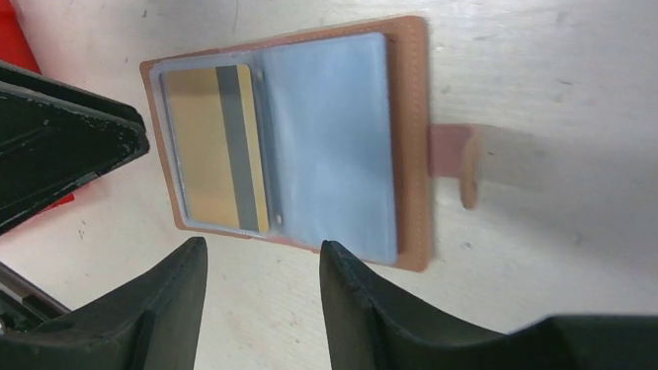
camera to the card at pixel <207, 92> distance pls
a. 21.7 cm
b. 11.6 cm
a
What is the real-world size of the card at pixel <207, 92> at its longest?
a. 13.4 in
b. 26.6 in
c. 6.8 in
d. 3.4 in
d
